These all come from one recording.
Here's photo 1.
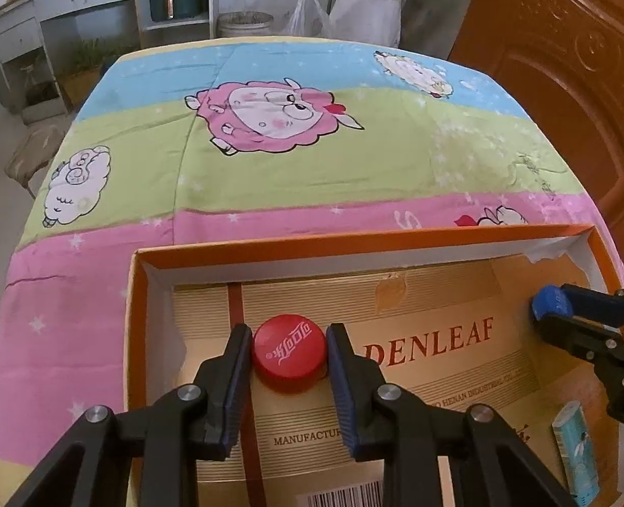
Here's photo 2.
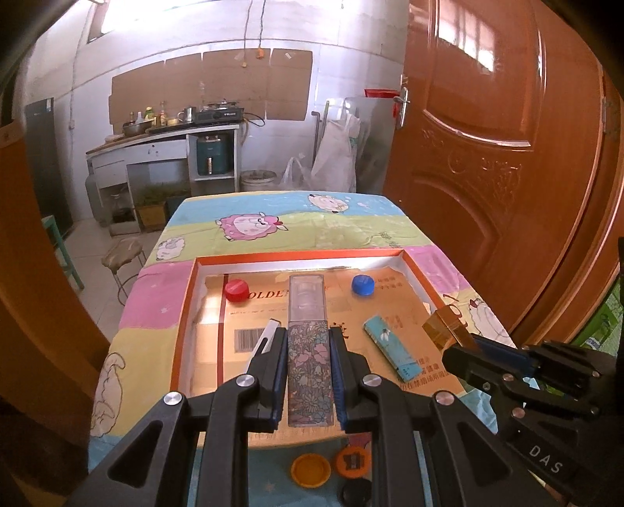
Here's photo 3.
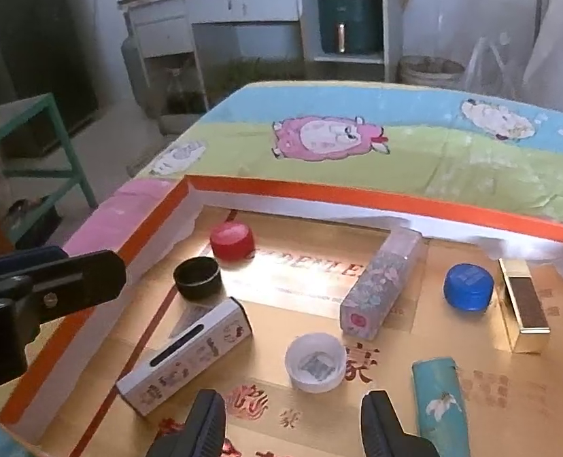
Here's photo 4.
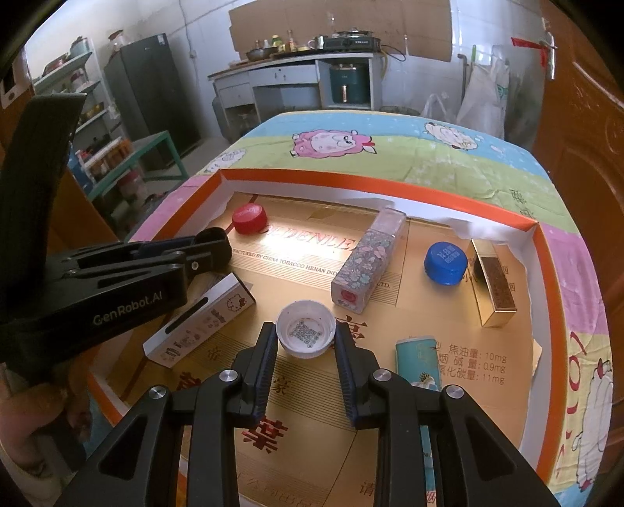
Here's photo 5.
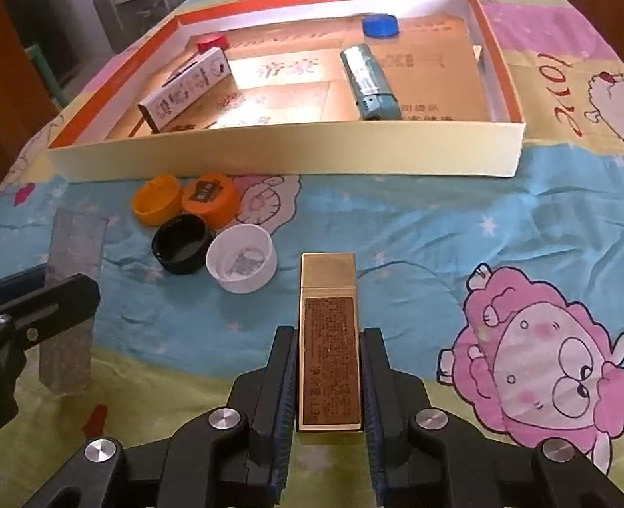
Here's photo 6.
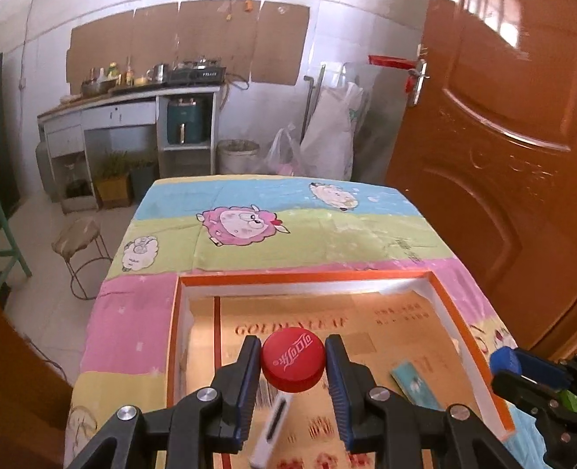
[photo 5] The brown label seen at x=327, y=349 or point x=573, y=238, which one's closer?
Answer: brown label seen at x=327, y=349
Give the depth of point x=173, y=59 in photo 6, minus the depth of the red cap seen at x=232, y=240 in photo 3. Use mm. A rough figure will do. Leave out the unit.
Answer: 1190
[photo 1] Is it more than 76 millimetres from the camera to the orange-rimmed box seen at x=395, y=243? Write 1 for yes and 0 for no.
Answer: 1
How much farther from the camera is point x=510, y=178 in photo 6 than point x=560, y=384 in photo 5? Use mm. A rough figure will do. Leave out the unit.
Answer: 356
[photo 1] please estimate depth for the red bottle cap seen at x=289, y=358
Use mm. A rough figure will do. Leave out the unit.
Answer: 113
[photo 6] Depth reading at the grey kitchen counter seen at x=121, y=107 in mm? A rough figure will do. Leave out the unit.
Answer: 1164
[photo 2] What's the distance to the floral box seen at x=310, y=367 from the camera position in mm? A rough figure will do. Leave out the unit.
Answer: 105
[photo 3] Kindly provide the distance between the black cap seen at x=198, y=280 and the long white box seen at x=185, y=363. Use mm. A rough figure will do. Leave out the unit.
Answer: 66
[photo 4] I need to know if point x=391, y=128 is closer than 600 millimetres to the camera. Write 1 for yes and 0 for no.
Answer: 1
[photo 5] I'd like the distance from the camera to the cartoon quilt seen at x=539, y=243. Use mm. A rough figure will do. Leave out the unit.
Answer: 162
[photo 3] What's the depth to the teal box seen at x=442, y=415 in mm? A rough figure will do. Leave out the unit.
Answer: 162
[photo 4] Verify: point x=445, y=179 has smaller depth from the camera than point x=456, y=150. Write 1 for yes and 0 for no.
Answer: 1
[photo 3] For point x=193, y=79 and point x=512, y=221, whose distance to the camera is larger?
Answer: point x=193, y=79
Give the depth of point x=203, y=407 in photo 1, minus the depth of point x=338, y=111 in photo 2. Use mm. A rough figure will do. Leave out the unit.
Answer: -1628
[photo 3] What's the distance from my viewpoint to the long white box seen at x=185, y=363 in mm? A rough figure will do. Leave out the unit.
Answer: 201
